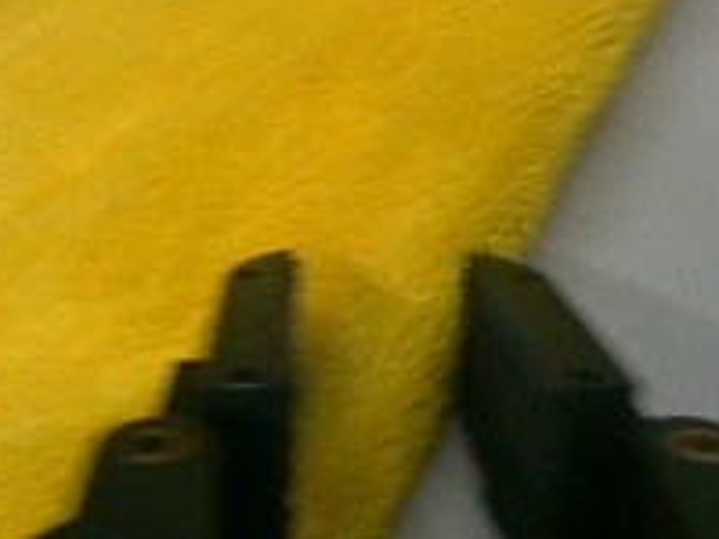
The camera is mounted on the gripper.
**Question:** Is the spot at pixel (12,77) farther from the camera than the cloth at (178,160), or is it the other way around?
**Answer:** the spot at pixel (12,77)

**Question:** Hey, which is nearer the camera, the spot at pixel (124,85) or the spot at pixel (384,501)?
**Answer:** the spot at pixel (384,501)

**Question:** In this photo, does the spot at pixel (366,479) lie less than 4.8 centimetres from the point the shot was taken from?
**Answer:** no

